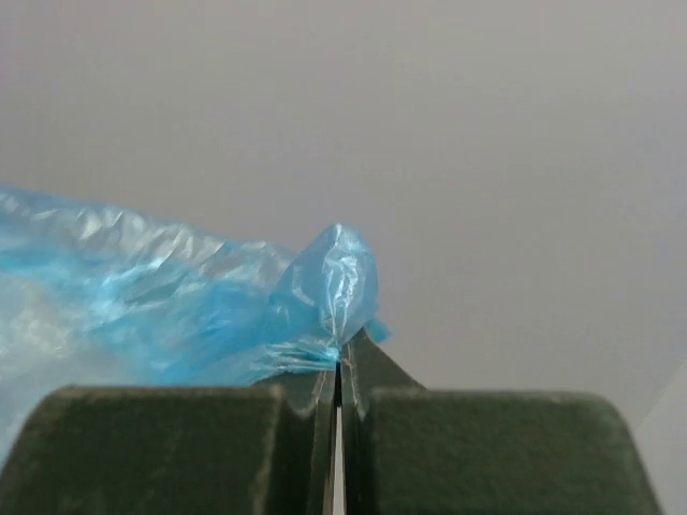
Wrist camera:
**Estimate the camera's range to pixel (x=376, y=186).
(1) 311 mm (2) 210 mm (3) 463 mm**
3

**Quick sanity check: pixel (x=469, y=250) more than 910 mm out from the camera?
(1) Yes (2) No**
2

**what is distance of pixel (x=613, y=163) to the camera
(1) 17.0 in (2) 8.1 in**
1

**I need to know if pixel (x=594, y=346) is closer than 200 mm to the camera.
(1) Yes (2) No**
2

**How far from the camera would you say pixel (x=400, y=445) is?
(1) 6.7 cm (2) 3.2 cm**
2

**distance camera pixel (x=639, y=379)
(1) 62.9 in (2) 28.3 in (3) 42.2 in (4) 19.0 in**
4

